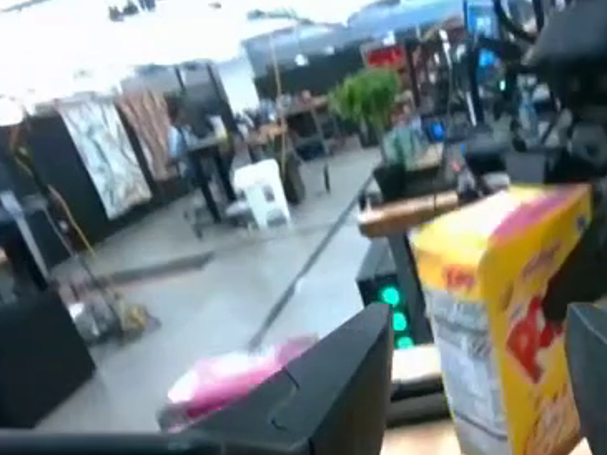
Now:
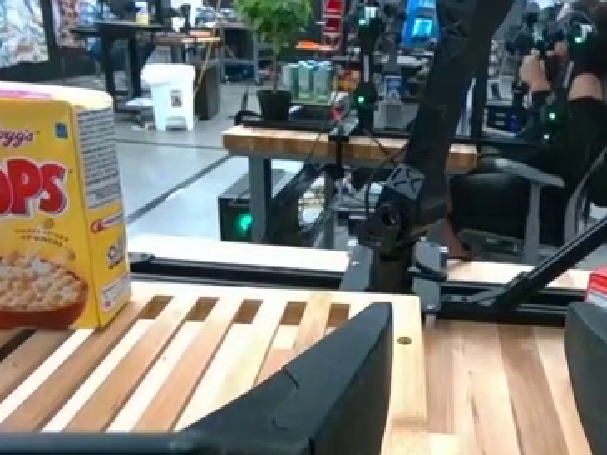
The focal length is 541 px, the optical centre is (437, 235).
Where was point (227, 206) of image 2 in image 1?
[368, 289]
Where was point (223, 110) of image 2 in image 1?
[309, 190]
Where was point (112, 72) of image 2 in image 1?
[208, 188]
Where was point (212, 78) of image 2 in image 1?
[292, 165]
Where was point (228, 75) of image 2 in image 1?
[300, 156]
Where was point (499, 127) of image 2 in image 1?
out of view
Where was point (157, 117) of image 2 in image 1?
[256, 215]
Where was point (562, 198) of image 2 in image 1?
out of view
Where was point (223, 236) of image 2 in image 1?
hidden
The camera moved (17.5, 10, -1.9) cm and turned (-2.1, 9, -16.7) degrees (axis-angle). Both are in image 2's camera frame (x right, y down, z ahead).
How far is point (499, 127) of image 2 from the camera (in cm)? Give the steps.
Match in image 1: out of view, so can't triangulate
Estimated depth: about 204.6 cm
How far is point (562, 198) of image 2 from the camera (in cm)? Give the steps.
Match in image 1: out of view, so can't triangulate
Estimated depth: about 191.4 cm
